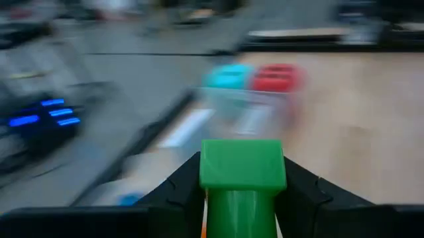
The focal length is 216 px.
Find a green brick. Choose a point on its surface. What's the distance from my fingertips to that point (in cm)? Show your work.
Where the fingertips would meet: pixel (233, 158), depth ≈ 11.0 cm
Green brick: pixel (243, 173), depth ≈ 7.7 cm
Ahead = object depth - fingertip depth = 7.7 - 11.0 = -3.3 cm
Right of the fingertips ≈ 0.1 cm
Down from the fingertips ≈ 0.0 cm
Total distance = sqrt(ahead^2 + right^2 + down^2) = sqrt((-3.3)^2 + 0.1^2 + 0.0^2) = 3.3 cm
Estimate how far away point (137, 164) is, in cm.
38.6
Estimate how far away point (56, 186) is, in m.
1.643
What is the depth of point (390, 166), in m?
0.279
